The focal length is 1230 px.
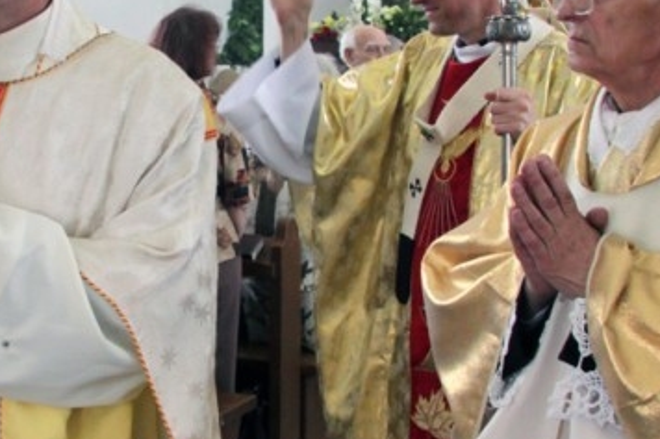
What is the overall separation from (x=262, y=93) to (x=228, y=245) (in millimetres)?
1402

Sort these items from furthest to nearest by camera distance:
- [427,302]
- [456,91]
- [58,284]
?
[456,91], [427,302], [58,284]

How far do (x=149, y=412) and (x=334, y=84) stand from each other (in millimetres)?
1176

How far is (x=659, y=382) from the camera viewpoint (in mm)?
1748

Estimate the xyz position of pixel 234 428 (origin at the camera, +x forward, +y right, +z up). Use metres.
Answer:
(4.02, -0.31, -0.67)

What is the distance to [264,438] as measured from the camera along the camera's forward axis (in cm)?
457

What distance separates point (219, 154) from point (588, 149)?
7.93 ft

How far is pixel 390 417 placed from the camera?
9.66 feet

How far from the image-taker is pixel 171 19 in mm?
4424

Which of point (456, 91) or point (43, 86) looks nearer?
point (43, 86)

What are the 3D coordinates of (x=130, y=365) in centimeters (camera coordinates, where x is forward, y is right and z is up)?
(191, -31, -22)

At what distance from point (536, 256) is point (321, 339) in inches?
49.2

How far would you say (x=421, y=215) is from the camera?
2896mm

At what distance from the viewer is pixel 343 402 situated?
9.88 ft

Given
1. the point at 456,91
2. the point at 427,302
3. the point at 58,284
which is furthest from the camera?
the point at 456,91

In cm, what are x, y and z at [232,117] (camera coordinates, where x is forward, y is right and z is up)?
(286, -23, 24)

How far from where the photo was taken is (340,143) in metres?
3.00

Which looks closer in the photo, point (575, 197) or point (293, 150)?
point (575, 197)

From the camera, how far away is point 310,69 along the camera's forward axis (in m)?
2.90

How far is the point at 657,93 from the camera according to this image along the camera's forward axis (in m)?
1.99

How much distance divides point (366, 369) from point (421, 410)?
0.54ft

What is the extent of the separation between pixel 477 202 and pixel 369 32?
117 inches

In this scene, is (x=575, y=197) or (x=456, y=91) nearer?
(x=575, y=197)
